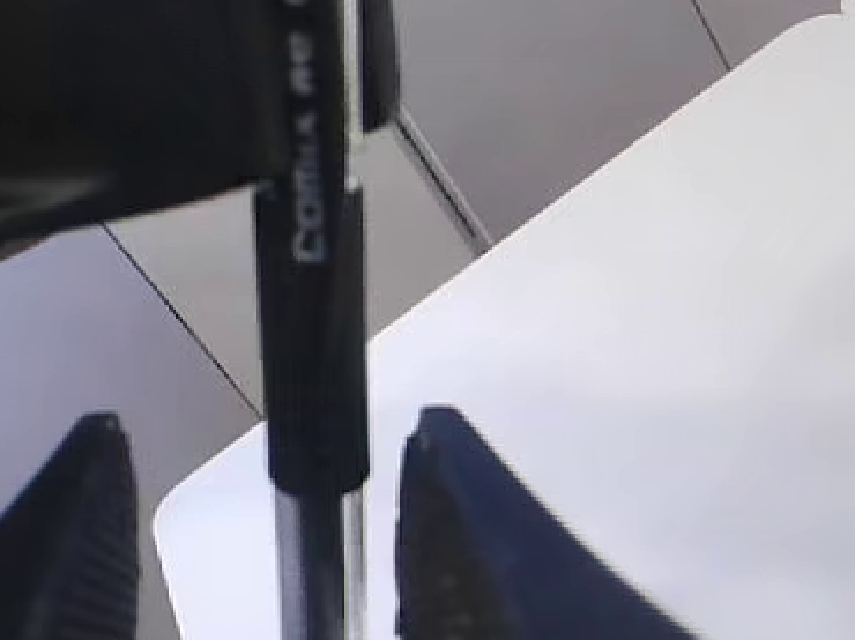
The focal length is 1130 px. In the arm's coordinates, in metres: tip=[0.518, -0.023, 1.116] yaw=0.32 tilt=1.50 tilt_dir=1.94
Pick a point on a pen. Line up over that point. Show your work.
Pen: at (308, 158)
Where the gripper would land: (257, 443)
Gap right in the image ≈ 0.023 m
Gap up in the image ≈ -0.012 m, after correcting for the viewing angle (in raw pixels, the point is above the landing spot)
Image right, in the arm's axes = (cos(yaw), sin(yaw)) = (cos(0.32), sin(0.32)) = (0.949, 0.315)
Image up, in the arm's axes = (-sin(yaw), cos(yaw)) = (-0.315, 0.949)
Move = gap right * image right + gap up * image up = 0.023 * (0.949, 0.315) + (-0.012) * (-0.315, 0.949) = (0.026, -0.004) m
Goal = tip + move = (0.518, -0.023) + (0.026, -0.004) = (0.544, -0.027) m
Length of the move = sqrt(0.026^2 + (-0.004)^2) = 0.026 m
Lined up already (within 0.02 m)? 0.026 >= 0.02, so no
